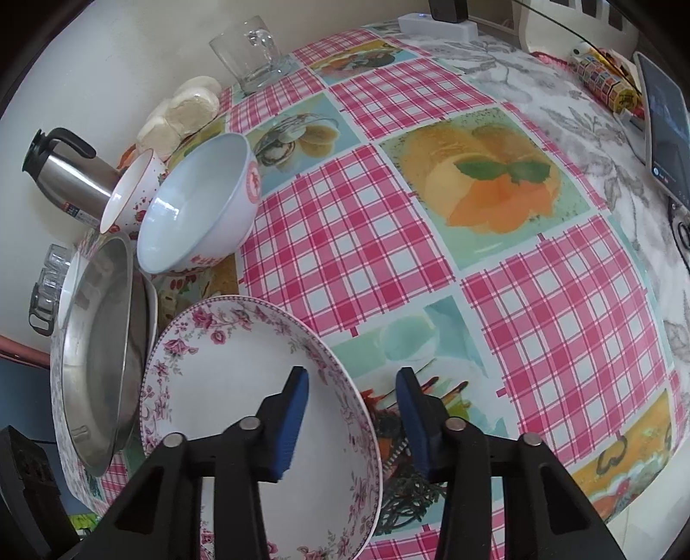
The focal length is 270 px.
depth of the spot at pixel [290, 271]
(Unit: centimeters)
16.4 centimeters.
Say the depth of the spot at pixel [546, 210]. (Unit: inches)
4.8 inches.
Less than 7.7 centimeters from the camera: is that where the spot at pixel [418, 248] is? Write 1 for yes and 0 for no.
0
